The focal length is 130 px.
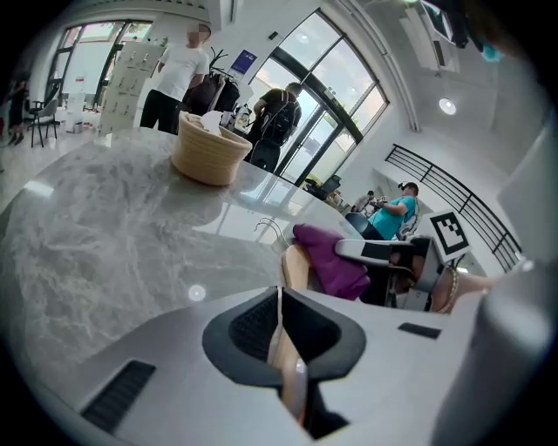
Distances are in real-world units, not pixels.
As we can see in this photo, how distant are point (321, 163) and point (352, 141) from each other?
130.2 cm

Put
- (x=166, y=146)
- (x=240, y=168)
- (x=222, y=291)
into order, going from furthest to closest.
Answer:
(x=240, y=168) > (x=166, y=146) > (x=222, y=291)

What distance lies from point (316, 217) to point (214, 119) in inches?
16.54

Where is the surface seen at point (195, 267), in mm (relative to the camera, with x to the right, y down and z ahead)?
(-80, 45, 113)

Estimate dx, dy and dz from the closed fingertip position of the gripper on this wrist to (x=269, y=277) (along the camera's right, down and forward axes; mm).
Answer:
(-18, 15, 46)

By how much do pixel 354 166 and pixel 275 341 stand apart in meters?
4.74

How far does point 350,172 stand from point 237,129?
3616 mm

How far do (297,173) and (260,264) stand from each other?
3942mm

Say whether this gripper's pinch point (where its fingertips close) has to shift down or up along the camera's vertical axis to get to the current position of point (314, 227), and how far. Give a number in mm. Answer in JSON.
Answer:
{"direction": "up", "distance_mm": 44}

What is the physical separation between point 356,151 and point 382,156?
1.27m

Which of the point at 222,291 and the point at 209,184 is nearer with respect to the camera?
the point at 222,291

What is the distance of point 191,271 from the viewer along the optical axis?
0.353 feet

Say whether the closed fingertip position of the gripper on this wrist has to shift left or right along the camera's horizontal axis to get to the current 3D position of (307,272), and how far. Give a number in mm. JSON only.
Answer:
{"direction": "right", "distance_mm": 37}

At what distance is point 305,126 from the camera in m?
2.90

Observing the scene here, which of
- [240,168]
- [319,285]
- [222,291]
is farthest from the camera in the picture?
[240,168]

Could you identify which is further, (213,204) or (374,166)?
(374,166)

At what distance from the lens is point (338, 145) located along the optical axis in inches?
134.97

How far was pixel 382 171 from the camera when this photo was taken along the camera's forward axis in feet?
12.22

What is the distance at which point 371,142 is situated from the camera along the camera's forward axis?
10.701ft

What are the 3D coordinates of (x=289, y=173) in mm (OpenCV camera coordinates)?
(333, -1414, 3695)

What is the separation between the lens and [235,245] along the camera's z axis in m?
0.17

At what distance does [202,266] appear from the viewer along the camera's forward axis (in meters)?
0.12

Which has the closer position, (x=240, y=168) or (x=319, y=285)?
(x=319, y=285)

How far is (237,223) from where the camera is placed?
0.20 m

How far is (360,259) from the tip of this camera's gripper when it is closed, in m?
0.11

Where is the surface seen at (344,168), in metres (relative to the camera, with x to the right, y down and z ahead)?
(2.111, -1.692, 3.716)

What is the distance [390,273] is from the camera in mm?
151
